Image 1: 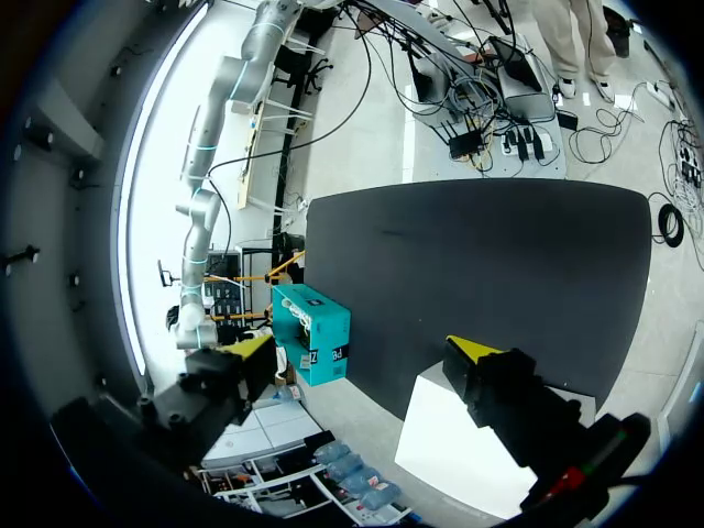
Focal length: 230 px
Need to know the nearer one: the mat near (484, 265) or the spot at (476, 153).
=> the mat near (484, 265)
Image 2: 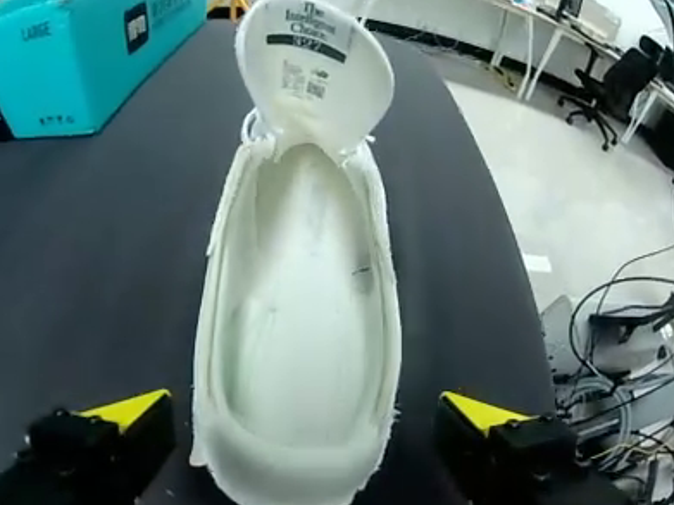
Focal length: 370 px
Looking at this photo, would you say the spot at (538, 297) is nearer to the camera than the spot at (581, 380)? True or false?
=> false
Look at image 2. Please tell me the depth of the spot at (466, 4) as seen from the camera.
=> 255.1 cm
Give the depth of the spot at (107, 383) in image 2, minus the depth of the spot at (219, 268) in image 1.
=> -244.2 cm
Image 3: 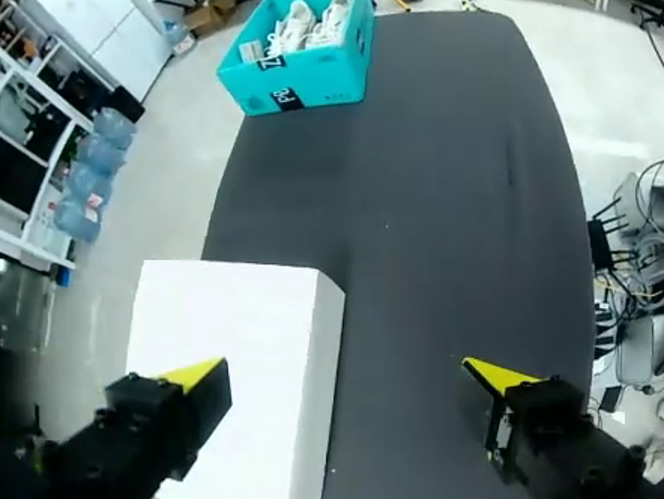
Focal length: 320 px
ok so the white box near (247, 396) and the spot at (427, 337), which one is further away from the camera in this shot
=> the spot at (427, 337)
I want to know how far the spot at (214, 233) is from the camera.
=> 61.0 cm
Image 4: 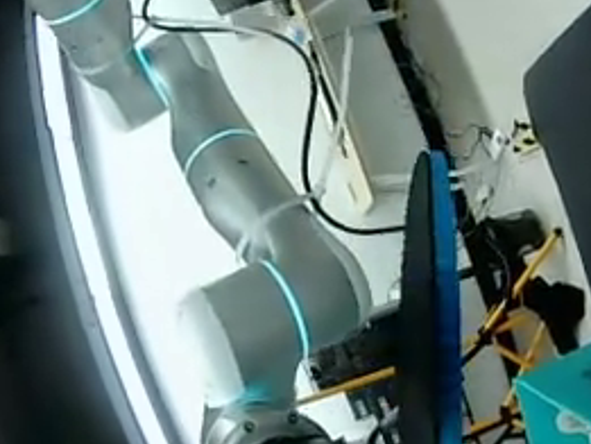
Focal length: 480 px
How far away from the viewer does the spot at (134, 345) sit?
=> 304.7 cm
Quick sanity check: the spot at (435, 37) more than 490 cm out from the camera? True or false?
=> false
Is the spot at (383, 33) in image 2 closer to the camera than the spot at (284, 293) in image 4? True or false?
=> false
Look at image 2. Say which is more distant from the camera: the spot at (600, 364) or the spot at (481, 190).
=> the spot at (600, 364)
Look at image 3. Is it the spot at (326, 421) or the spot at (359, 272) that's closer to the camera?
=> the spot at (326, 421)
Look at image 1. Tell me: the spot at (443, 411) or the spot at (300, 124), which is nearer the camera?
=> the spot at (443, 411)
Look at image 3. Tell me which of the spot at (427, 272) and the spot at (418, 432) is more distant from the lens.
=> the spot at (427, 272)
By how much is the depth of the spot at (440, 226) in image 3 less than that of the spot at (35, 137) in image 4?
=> 263.2 cm
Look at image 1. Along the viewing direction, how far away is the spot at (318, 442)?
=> 226.8 cm
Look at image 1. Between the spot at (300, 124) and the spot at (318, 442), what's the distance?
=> 455.9 cm
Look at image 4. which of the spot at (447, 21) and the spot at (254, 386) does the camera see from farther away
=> the spot at (447, 21)
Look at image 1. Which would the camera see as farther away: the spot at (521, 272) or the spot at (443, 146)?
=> the spot at (443, 146)
